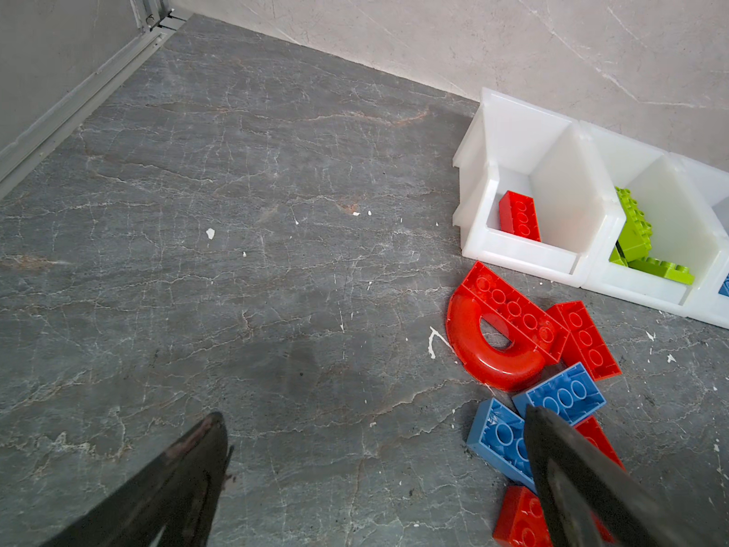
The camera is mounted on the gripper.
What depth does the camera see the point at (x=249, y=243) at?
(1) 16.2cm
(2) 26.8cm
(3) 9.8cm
2

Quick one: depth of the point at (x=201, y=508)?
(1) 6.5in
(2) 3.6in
2

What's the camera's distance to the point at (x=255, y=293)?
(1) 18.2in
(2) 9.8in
2

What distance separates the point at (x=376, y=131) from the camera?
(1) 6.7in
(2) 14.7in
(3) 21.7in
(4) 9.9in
2

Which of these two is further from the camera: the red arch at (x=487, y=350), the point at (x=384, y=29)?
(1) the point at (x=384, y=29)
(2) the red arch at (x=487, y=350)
1

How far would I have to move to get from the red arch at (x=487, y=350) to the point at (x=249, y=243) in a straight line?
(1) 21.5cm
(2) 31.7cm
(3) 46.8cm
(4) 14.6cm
1

